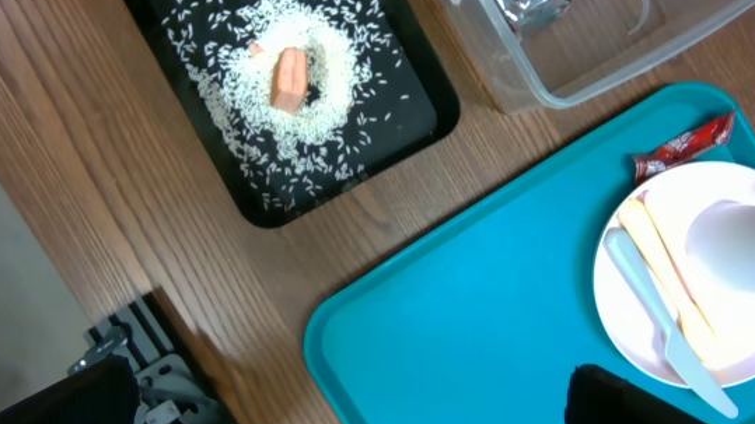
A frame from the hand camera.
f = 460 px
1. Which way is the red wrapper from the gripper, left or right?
Right for the red wrapper.
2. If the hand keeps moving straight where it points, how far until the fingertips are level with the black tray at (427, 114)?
Approximately 12.1 inches.
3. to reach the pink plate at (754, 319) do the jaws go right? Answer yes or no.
yes
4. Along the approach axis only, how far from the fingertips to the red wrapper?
Around 11.4 inches to go.
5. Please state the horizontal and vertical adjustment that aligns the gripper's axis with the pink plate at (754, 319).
Go 13.2 inches right and 6.6 inches down.
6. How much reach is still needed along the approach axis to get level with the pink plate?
That'd be 9.2 inches.
